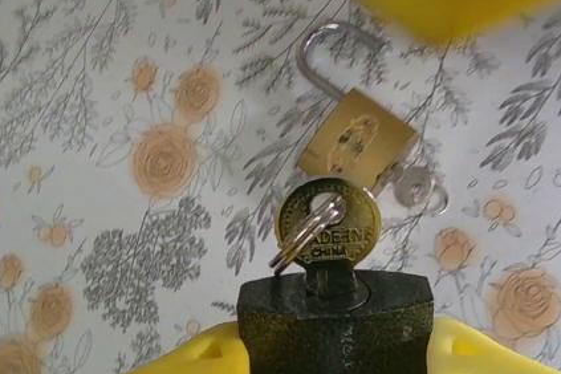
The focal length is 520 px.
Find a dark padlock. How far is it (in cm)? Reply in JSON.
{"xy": [336, 369], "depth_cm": 8.1}
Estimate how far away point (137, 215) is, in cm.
28.5
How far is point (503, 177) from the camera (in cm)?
23.7
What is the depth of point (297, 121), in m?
0.270
